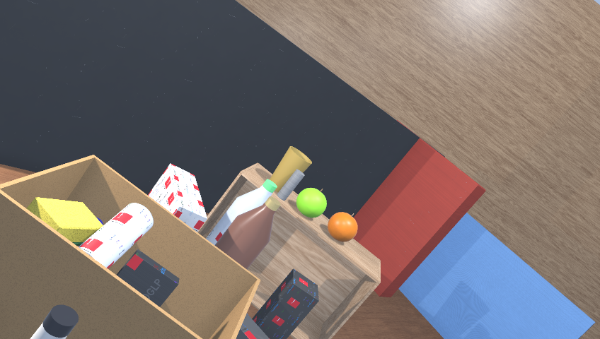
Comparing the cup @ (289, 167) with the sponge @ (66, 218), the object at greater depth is the cup.
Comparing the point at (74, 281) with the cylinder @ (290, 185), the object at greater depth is the cylinder @ (290, 185).
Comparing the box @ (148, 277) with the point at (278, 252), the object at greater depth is the point at (278, 252).
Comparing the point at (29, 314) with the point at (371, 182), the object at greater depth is the point at (371, 182).
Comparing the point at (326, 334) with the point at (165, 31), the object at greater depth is the point at (326, 334).
